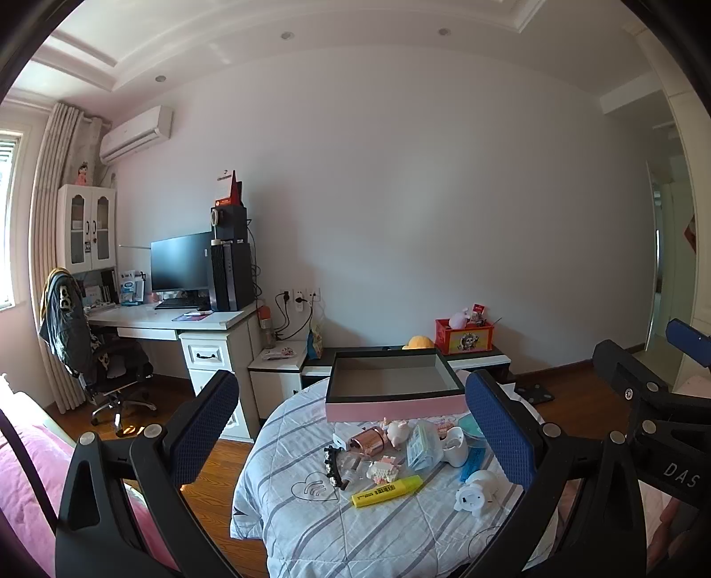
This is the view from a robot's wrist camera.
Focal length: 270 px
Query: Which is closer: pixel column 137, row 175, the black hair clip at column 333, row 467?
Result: The black hair clip at column 333, row 467 sits closer.
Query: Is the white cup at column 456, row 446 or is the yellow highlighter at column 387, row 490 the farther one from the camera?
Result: The white cup is deeper.
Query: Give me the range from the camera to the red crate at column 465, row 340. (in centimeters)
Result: 150.7 cm or so.
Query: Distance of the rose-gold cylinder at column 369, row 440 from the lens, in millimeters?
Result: The depth is 401 mm.
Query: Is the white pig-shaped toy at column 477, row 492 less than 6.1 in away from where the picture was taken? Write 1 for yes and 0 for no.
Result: 0
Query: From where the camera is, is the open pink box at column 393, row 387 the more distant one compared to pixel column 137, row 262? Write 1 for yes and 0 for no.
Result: 0
